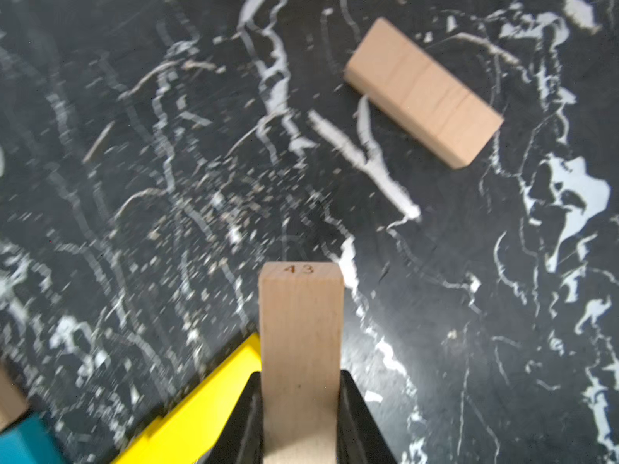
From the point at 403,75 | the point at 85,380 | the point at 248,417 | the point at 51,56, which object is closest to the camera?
the point at 248,417

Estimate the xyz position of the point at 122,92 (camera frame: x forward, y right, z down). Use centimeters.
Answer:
(15.2, -11.1, -7.7)

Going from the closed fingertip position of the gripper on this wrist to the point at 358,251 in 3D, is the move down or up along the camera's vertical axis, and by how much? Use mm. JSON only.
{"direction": "up", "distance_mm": 41}

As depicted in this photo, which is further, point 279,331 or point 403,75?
point 403,75

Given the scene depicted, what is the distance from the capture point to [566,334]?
5.93 inches

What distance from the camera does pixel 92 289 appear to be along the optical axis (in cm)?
16.6

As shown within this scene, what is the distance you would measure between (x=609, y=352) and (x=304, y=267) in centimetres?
19.4

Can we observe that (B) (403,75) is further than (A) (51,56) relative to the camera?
No

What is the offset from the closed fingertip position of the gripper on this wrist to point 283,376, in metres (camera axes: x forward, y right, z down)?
(-0.021, -0.005, -0.013)

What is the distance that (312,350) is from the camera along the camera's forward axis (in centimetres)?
7.2

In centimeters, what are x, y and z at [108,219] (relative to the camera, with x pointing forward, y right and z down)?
(16.0, -12.7, -0.7)

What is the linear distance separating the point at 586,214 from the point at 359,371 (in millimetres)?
148

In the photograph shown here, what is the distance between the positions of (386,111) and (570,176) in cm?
10.3

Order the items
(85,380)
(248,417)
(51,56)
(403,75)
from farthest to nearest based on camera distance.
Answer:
(85,380)
(51,56)
(403,75)
(248,417)

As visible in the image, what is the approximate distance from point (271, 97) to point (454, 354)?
17.6cm

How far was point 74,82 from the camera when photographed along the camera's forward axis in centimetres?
15.3

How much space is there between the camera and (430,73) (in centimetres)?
12.8

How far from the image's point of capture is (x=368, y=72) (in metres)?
0.13

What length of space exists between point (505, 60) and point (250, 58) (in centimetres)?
13.5

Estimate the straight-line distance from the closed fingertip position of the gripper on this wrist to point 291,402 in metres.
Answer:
0.02

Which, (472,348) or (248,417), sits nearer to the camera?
(248,417)

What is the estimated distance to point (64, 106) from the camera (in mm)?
155

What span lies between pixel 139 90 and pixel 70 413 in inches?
8.29

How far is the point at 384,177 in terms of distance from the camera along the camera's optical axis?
148 mm

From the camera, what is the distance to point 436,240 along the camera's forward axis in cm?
15.0

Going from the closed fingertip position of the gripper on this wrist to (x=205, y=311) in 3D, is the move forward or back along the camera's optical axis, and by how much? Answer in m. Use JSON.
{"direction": "forward", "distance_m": 0.068}

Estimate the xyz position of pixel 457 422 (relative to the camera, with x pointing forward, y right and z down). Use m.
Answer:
(0.160, 0.090, 0.109)
